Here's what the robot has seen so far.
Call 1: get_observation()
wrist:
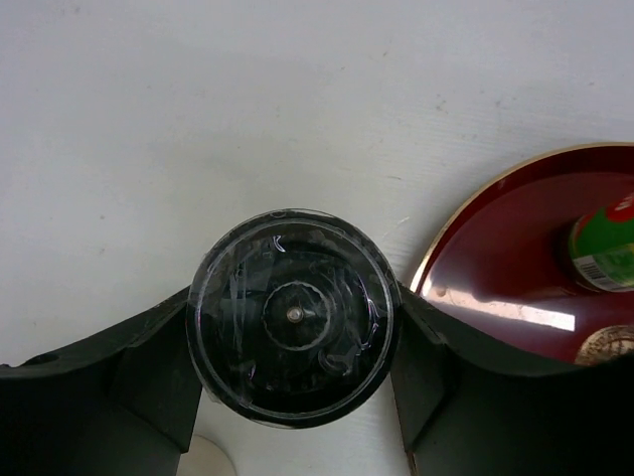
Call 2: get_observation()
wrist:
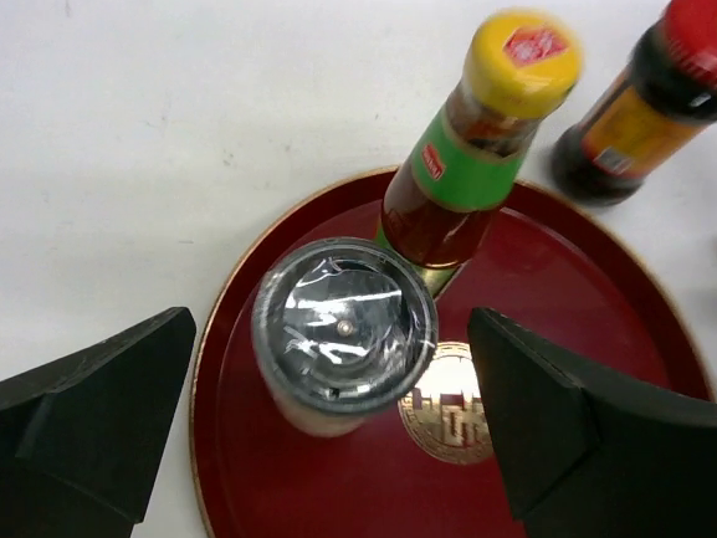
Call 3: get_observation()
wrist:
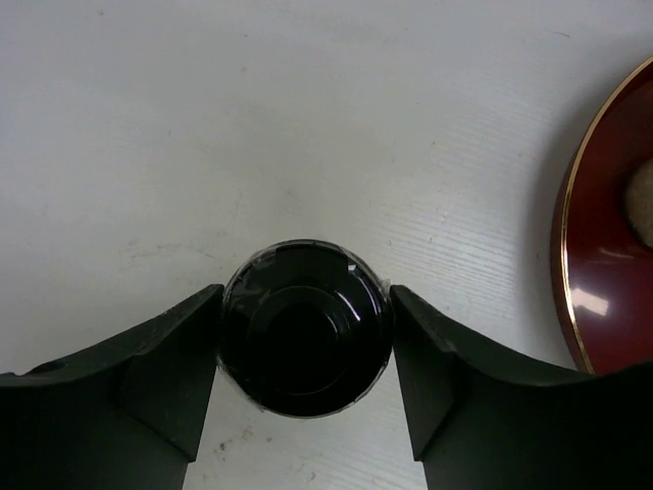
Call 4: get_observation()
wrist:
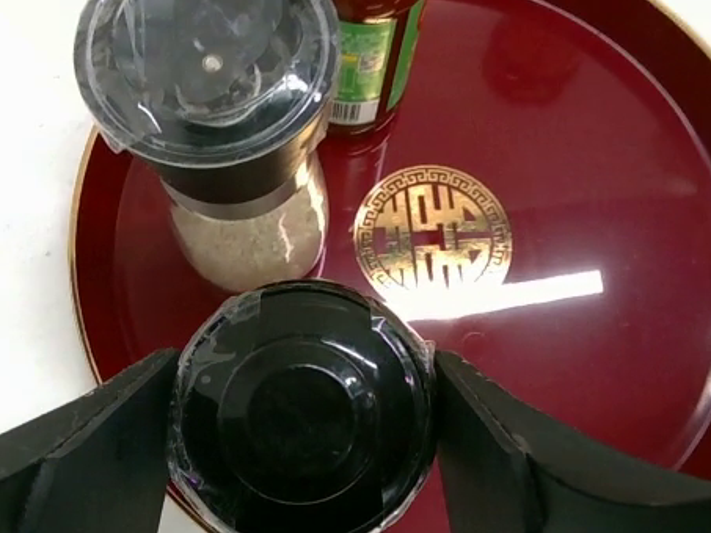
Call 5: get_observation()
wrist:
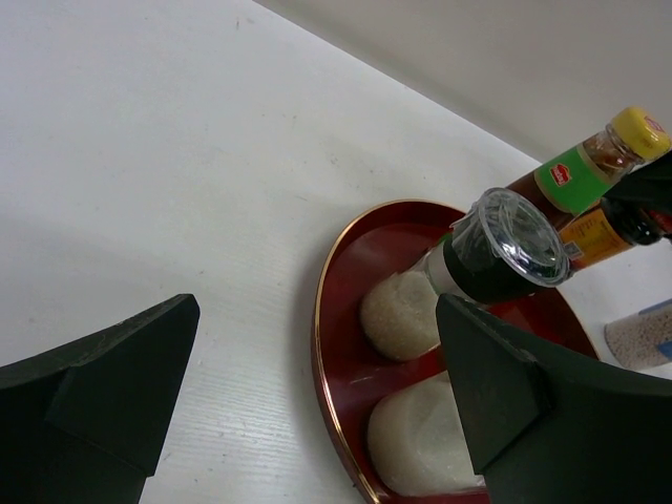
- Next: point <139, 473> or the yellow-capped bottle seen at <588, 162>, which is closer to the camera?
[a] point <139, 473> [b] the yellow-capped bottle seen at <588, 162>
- a
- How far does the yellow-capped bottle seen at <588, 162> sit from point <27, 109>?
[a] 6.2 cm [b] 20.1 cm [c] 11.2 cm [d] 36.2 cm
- d
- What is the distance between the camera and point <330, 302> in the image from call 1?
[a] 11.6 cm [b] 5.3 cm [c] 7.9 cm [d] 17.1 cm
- a
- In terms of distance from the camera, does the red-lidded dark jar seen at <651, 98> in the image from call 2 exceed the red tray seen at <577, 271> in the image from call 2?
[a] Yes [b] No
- b
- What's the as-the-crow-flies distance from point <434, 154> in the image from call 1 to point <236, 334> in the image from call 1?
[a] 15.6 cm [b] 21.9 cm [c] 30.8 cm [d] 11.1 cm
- b
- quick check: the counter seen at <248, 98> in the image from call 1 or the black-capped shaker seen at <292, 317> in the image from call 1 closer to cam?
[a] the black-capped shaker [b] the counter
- a
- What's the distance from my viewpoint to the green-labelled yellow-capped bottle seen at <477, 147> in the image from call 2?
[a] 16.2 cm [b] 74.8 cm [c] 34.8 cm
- a
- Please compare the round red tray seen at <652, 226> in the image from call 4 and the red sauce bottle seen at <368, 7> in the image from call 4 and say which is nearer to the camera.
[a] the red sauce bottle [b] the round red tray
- a
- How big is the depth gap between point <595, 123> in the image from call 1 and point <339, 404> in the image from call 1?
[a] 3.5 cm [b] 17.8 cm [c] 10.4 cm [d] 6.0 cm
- b
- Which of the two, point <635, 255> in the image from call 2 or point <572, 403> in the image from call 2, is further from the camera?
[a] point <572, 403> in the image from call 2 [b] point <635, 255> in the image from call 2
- b
